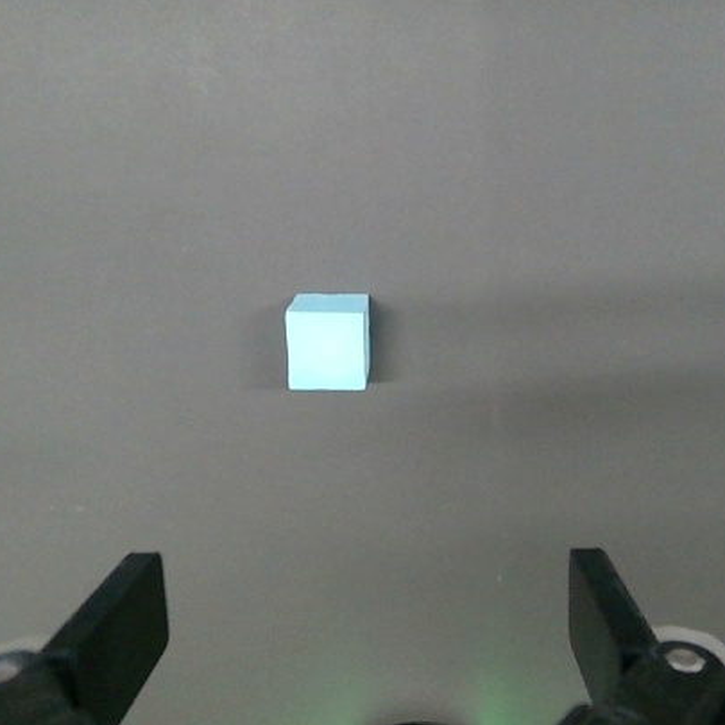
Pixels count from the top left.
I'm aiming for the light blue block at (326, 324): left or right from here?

Easy: left.

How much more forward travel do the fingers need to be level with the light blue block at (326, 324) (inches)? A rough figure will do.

The light blue block at (326, 324) is 14 in ahead.

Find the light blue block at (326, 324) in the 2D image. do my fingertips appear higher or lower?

In the 2D image, the fingertips appear lower than the light blue block at (326, 324).

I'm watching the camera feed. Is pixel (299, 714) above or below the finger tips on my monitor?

In the photo, pixel (299, 714) is below the finger tips.

